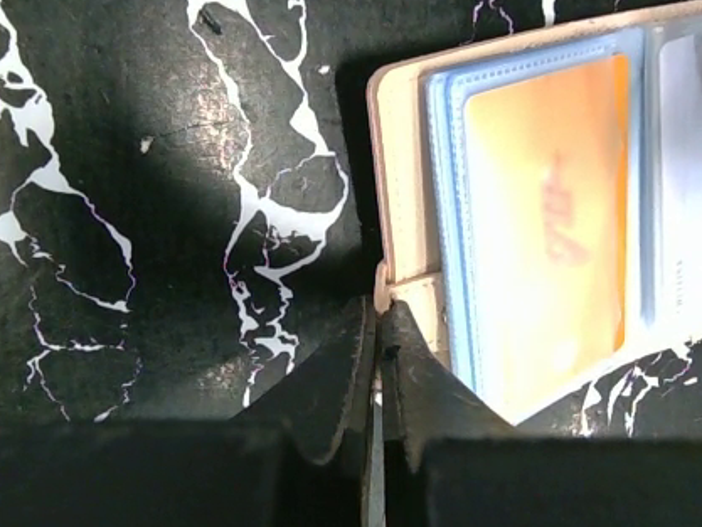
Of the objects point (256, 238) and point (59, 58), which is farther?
point (256, 238)

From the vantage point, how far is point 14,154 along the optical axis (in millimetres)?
120

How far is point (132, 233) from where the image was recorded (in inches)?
5.23

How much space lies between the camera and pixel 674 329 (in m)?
0.20

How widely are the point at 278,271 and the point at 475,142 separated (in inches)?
2.05

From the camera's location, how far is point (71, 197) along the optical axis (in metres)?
0.13

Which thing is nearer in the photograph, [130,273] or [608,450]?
[608,450]

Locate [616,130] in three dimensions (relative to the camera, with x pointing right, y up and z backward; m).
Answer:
(0.068, 0.034, -0.163)

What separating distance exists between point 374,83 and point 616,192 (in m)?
0.08

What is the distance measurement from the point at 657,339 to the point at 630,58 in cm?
8.6

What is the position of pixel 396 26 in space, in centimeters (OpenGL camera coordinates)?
(1.0, 5.2, -14.0)

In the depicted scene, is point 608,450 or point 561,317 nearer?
point 608,450

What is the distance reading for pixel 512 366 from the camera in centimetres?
16.8

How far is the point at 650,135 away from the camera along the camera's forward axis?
0.551 feet

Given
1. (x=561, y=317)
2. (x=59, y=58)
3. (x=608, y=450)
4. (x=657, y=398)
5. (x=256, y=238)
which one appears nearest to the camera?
(x=608, y=450)

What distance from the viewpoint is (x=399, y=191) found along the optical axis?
141 mm

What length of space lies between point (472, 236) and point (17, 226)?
0.09 meters

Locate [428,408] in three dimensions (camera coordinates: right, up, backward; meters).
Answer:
(0.010, -0.019, -0.085)

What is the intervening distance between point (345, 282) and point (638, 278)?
0.289ft

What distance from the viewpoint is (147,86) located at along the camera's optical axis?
125mm

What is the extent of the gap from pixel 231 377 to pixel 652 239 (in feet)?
0.39

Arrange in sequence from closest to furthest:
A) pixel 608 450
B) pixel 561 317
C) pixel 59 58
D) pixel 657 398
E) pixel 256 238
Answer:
pixel 608 450
pixel 59 58
pixel 256 238
pixel 561 317
pixel 657 398

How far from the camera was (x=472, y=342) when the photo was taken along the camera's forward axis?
0.16 metres
